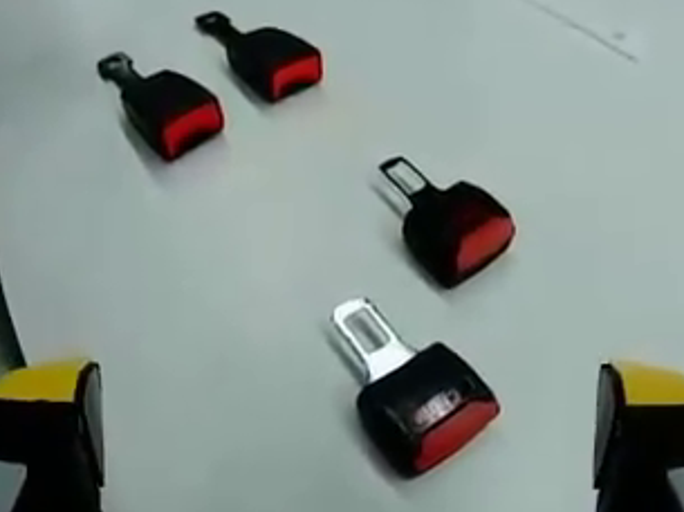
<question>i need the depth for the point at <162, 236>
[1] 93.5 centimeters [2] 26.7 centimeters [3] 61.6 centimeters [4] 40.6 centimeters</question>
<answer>2</answer>
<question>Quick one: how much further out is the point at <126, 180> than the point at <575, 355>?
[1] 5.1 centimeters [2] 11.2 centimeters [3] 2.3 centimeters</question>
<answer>1</answer>
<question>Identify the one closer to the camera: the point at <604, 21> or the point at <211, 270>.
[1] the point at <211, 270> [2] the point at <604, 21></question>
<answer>1</answer>
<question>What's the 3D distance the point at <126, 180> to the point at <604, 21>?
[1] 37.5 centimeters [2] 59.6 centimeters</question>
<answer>2</answer>
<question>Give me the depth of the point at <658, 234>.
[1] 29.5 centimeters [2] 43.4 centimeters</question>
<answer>1</answer>
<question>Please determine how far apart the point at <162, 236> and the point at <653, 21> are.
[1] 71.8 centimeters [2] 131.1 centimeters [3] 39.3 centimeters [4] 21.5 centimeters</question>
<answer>1</answer>
